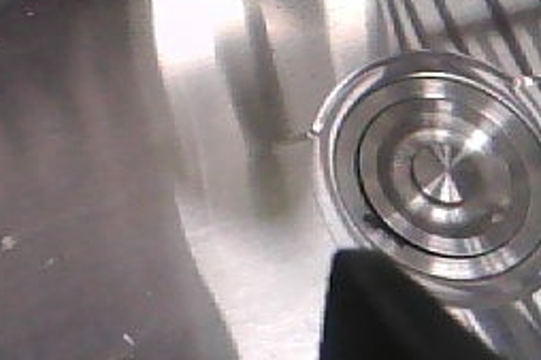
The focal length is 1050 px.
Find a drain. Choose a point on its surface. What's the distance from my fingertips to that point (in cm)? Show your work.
Where the fingertips would meet: pixel (117, 326), depth ≈ 12.0 cm
Drain: pixel (441, 173), depth ≈ 52.4 cm
Forward = object depth - fingertip depth = 52.4 - 12.0 = 40.4 cm
Right of the fingertips ≈ 16.2 cm
Down from the fingertips ≈ 2.4 cm
Straight-line distance = √(forward² + right² + down²) = √(40.4² + 16.2² + 2.4²) = 43.6 cm
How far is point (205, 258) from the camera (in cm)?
49.7
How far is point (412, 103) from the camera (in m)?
0.538
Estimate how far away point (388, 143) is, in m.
0.530
